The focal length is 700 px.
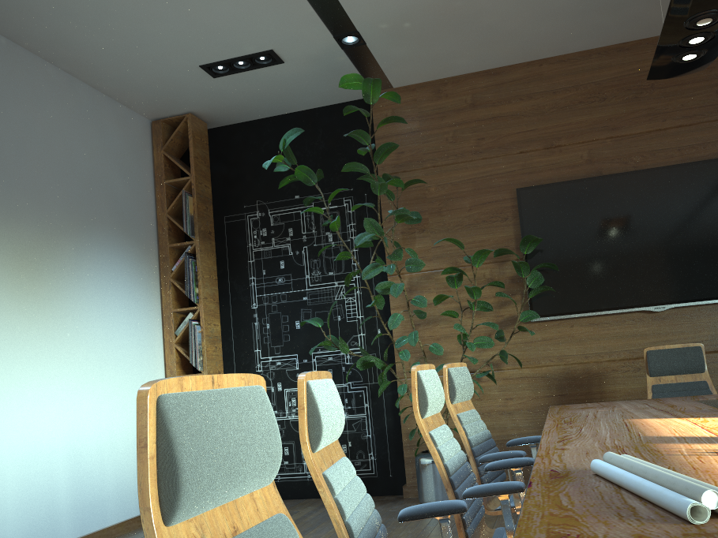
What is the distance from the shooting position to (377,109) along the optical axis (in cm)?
659

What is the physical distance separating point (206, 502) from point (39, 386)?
4409 mm

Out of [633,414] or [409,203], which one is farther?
[409,203]

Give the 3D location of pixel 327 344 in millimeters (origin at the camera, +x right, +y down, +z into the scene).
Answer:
(-269, 643, 5932)

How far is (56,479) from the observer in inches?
195

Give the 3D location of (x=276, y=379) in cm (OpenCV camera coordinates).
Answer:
(-78, 105, 665)

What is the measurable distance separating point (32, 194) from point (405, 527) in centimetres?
361

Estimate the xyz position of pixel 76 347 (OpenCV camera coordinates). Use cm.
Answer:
(-216, 60, 535)

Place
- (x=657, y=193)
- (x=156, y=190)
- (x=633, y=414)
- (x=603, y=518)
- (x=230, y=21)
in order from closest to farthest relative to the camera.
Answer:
(x=603, y=518)
(x=633, y=414)
(x=230, y=21)
(x=657, y=193)
(x=156, y=190)

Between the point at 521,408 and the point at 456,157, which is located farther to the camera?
the point at 456,157

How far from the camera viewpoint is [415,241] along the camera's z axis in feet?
20.8

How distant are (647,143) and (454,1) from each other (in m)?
2.06

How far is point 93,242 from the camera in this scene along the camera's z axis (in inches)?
226

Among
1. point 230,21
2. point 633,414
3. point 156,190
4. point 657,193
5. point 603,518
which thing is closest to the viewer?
point 603,518

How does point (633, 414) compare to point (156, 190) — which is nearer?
point (633, 414)

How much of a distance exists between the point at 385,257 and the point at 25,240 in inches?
118

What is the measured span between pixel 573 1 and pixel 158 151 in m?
3.90

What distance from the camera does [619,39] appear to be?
5956mm

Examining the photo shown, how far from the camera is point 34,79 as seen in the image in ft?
17.5

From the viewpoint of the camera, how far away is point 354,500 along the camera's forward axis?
1869 millimetres

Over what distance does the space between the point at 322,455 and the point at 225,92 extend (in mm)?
5074

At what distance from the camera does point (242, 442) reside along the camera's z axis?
1.15 metres

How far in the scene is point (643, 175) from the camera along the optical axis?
5.78m
